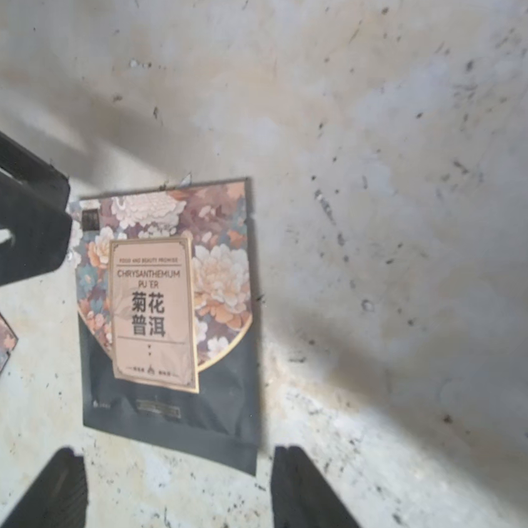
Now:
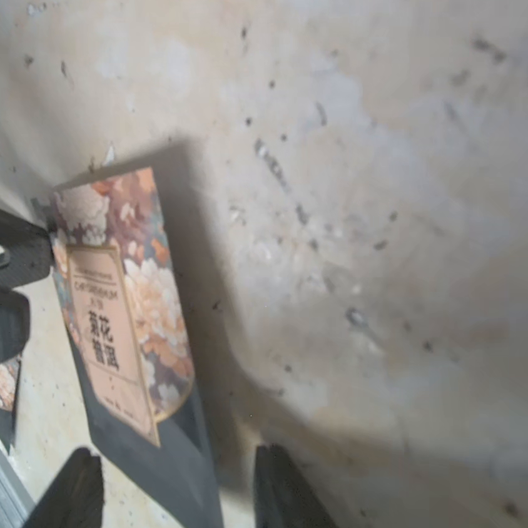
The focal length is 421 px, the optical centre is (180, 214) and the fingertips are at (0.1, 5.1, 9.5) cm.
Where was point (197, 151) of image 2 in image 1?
[268, 190]
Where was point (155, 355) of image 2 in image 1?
[210, 316]
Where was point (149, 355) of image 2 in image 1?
[203, 317]
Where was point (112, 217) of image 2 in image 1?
[188, 215]
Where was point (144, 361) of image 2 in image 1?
[197, 322]
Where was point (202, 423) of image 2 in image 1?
[244, 363]
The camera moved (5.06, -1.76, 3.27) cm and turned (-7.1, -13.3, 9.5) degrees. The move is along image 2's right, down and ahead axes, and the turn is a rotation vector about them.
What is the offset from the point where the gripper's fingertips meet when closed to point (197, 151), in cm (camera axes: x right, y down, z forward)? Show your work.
Same point in image 1: (268, 190)
Lens distortion: small
Without the rotation = (268, 190) rotated by (7.1, 13.3, -9.5) degrees = (369, 109)
Shift in x = 369 - 197 = 172 px
Pixels from centre = 369 - 180 = 189 px
Depth = (focal length × move right - pixels from centre × move ahead) / shift = (421 × 5.06 - 189 × 3.27) / 172 = (2130.26 - 618.03) / 172 = 1512.23 / 172 = 8.8 cm
Right of the camera = (x - centre x) × depth / focal length = (197 - 180) × 8.8 / 421 = 0.4 cm
Down from the camera = (y - centre y) × depth / focal length = (151 - 214) × 8.8 / 421 = -1.3 cm
From the fingertips = (right, down, depth) - fingertips = (0.4, -1.3, 8.8) - (0.1, 5.1, 9.5) = (0.3, -6.4, -0.7) cm
Between the fingers? no
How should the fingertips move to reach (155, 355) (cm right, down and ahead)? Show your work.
Same point in image 1: (210, 316)
Lens distortion: small
Without the rotation = (210, 316) rotated by (7.1, 13.3, -9.5) degrees = (323, 251)
Shift in x = 323 - 155 = 168 px
Pixels from centre = 323 - 180 = 143 px
Depth = (focal length × move right - pixels from centre × move ahead) / shift = (421 × 5.06 - 143 × 3.27) / 168 = (2130.26 - 467.61) / 168 = 1662.65 / 168 = 9.9 cm
Right of the camera ≈ -0.6 cm
Down from the camera ≈ 3.1 cm
From the fingertips = (right, down, depth) - fingertips = (-0.6, 3.1, 9.9) - (0.1, 5.1, 9.5) = (-0.7, -2.0, 0.4) cm
Between the fingers? maybe
